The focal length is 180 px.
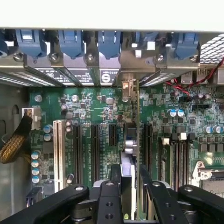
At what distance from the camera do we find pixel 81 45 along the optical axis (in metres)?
0.095

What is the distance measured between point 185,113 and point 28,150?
0.191m

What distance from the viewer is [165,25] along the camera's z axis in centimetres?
6.5

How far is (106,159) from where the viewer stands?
21.7 centimetres

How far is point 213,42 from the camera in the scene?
0.125 metres

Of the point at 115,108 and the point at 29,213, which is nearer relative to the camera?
the point at 29,213

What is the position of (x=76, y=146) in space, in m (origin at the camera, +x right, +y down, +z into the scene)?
(-0.040, 0.040, 0.210)

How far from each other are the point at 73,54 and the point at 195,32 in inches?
2.37

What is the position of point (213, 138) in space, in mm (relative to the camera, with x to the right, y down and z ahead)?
(125, 33, 223)

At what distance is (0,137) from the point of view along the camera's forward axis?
0.546 feet

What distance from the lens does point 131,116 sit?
21.7 centimetres

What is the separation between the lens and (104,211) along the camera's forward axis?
82 millimetres

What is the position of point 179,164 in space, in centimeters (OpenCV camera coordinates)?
(8.2, 6.4, 22.0)

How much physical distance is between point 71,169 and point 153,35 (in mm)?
173

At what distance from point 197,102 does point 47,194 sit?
207 millimetres

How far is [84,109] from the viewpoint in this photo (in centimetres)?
21.5

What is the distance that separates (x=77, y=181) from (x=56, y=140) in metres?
0.056

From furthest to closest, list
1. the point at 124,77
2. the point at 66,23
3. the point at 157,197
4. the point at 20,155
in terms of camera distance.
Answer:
the point at 20,155
the point at 124,77
the point at 157,197
the point at 66,23

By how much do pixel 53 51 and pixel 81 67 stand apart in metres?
0.018

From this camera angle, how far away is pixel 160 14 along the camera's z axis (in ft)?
0.213

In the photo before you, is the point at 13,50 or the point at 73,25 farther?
the point at 13,50

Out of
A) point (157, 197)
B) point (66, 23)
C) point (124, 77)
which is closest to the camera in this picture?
point (66, 23)

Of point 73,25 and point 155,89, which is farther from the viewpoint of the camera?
point 155,89
